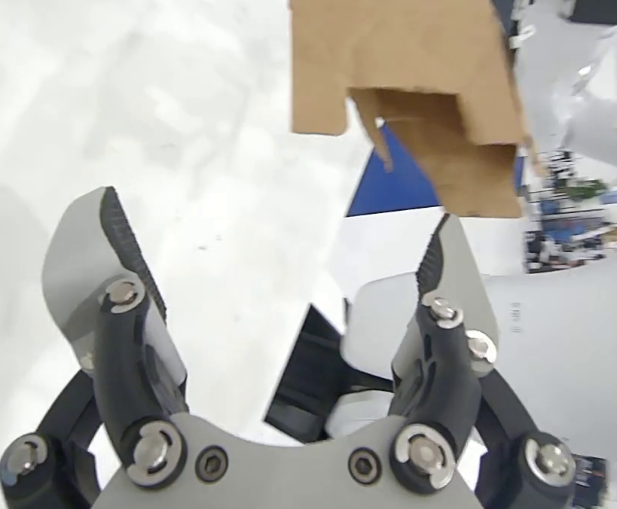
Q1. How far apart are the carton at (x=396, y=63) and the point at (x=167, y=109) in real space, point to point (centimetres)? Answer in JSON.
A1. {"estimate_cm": 22.6}

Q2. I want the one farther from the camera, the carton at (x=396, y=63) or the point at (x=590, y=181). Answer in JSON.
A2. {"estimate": "point at (x=590, y=181)"}

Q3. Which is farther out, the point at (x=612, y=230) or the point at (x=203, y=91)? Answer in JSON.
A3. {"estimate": "point at (x=612, y=230)"}

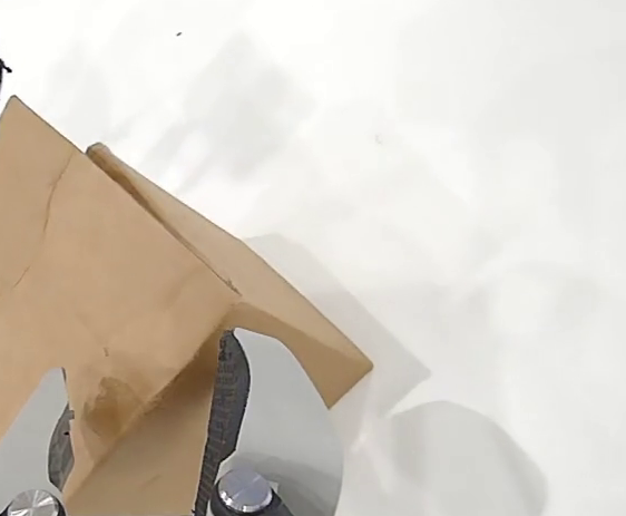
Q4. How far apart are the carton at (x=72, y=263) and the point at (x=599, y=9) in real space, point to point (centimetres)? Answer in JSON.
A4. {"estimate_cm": 17.0}

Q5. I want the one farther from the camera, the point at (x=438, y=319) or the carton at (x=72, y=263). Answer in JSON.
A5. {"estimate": "point at (x=438, y=319)"}

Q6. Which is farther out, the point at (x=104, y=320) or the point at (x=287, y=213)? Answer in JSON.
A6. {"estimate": "point at (x=287, y=213)"}

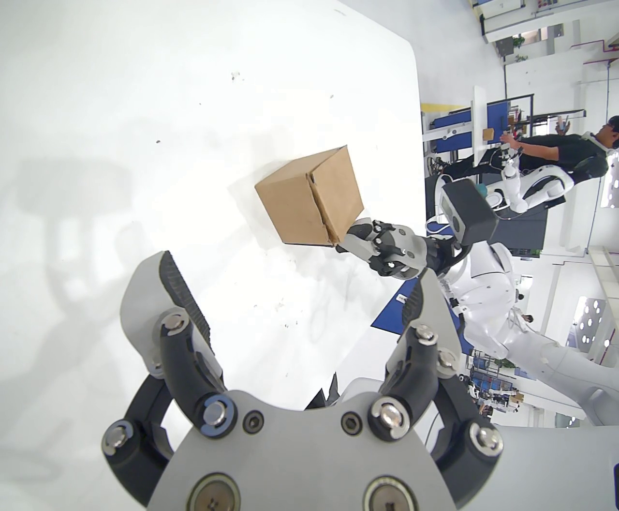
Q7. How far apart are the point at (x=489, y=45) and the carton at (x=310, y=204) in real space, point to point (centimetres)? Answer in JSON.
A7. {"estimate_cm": 805.8}

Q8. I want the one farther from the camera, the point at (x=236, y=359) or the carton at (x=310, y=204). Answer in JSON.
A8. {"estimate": "point at (x=236, y=359)"}

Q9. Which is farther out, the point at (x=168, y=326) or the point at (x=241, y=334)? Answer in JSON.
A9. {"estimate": "point at (x=241, y=334)"}

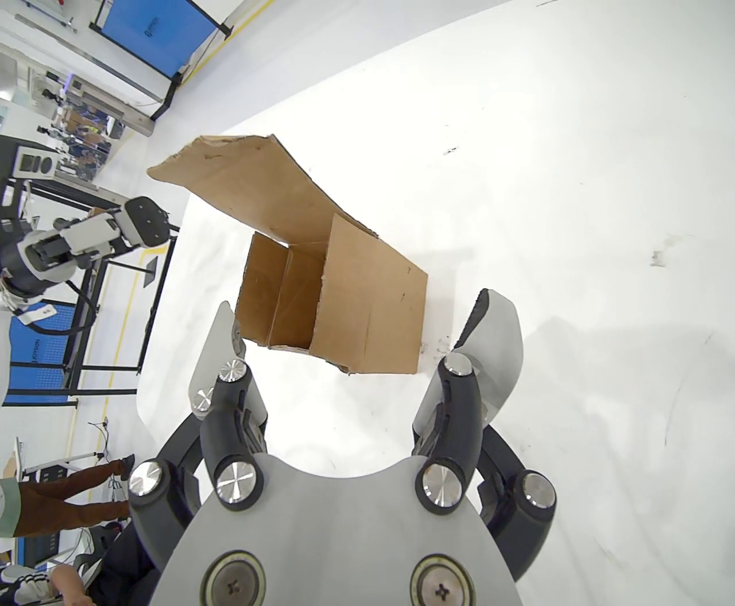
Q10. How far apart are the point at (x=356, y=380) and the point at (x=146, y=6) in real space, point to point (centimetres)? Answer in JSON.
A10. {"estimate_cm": 397.4}

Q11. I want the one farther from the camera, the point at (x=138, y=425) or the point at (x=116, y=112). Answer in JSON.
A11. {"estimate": "point at (x=116, y=112)"}

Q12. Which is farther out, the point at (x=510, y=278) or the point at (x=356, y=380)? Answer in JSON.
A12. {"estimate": "point at (x=356, y=380)"}

